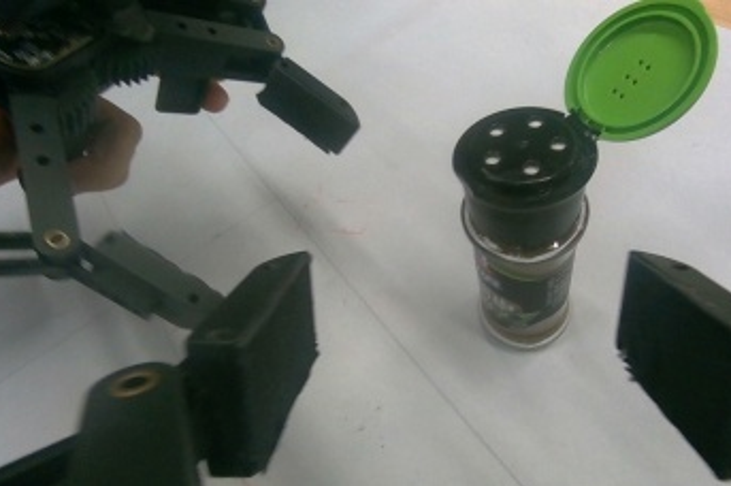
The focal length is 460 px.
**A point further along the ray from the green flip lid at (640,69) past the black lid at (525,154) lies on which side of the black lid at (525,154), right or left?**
Left.

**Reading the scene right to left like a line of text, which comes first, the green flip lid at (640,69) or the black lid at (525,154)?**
The green flip lid.

